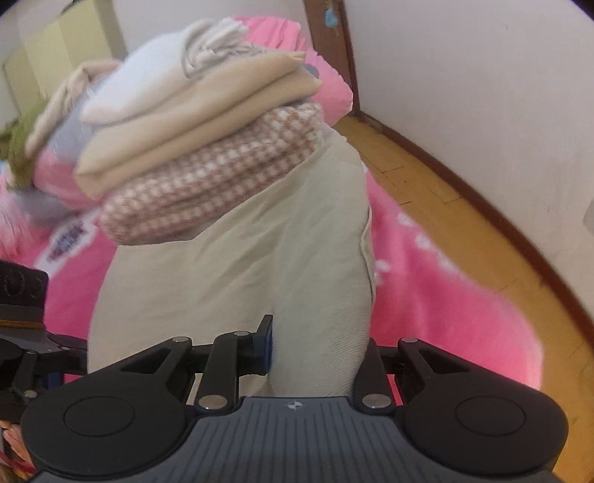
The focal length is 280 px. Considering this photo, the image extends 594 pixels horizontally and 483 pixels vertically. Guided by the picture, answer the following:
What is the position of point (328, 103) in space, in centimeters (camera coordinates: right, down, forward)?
(6.4, -28.0, 52.1)

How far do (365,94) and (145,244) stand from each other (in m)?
1.699

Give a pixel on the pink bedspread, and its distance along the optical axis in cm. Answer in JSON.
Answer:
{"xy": [429, 282], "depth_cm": 22.1}

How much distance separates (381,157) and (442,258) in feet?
4.158

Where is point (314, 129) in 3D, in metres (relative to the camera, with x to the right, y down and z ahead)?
(0.015, -0.095, 0.227)

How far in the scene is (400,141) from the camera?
1.384m

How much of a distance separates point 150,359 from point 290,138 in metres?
0.185

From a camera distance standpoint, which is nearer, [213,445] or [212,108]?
[213,445]

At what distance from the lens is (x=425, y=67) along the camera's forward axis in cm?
93.4

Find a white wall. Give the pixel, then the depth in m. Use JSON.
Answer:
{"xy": [486, 90], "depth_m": 0.686}

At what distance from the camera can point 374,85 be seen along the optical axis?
1.393m

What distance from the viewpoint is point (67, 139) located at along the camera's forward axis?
41.6 cm

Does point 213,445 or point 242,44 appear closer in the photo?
point 213,445

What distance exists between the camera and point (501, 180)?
781 millimetres

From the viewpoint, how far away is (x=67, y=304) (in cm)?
30.2

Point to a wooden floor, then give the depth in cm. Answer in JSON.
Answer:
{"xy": [429, 177], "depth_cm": 121.0}

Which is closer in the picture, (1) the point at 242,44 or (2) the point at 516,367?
(2) the point at 516,367

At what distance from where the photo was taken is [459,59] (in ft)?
2.395

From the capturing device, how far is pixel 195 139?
0.666ft

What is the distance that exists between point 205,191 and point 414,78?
4.060ft
